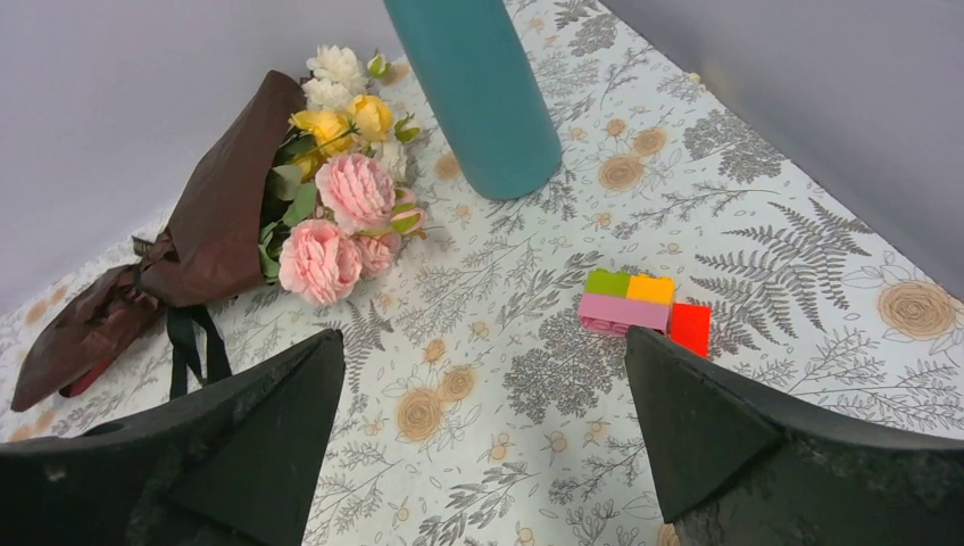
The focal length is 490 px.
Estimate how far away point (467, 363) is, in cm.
41.8
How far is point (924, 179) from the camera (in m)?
0.32
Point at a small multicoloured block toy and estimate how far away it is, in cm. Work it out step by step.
Position in the image: (628, 300)
Edge pixels: (583, 293), (709, 322)
Size in the image = √((709 − 583)² + (322 − 293)²) = 129 px
Real size ≈ 9.0 cm
Distance = focal length × real size ÷ size in the image = 490 × 9.0 ÷ 129 = 34.2 cm
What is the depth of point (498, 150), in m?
0.42
